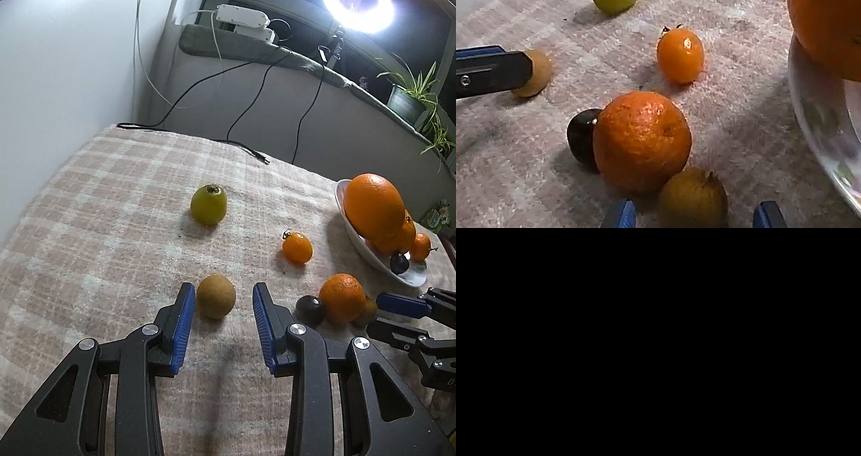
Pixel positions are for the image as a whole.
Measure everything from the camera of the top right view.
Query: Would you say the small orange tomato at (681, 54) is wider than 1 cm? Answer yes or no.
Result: yes
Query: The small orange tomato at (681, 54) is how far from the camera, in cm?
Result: 18.5 cm
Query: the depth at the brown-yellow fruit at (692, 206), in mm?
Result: 127 mm
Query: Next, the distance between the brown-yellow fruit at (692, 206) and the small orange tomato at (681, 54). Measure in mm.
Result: 84 mm
